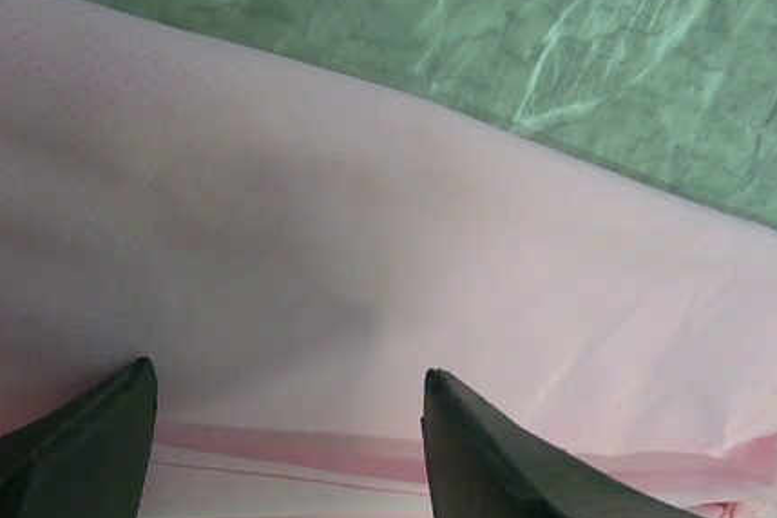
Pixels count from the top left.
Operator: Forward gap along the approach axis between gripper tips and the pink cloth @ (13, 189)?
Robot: 0.9cm more.
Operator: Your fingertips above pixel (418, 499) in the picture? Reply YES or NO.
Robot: YES.
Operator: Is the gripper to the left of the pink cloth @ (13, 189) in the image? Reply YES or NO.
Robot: NO
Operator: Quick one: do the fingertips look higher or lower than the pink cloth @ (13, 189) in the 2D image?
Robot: The fingertips are lower in the 2D image.
